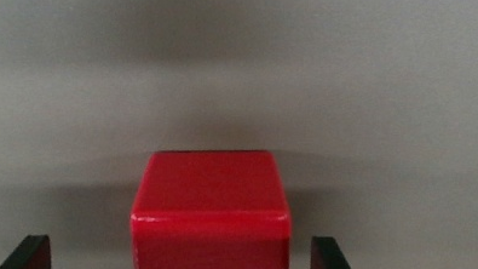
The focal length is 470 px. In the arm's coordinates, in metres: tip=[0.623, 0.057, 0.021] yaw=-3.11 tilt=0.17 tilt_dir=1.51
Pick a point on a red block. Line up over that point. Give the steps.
Red block: pixel (211, 215)
Spot straight below the gripper: (181, 249)
Offset right in the image ≈ 0.012 m
Offset up in the image ≈ 0.023 m
Image right, in the arm's axes = (cos(yaw), sin(yaw)) = (cos(-3.11), sin(-3.11)) = (-1.000, -0.032)
Image up, in the arm's axes = (-sin(yaw), cos(yaw)) = (0.032, -1.000)
Move = offset right × image right + offset up × image up = 0.012 × (-1.000, -0.032) + 0.023 × (0.032, -1.000) = (-0.011, -0.023) m
Goal = tip + move = (0.623, 0.057) + (-0.011, -0.023) = (0.612, 0.034) m
Length of the move = √((-0.011)² + (-0.023)²) = 0.025 m
Lined up already (within 0.02 m)? 0.025 ≥ 0.02, so no
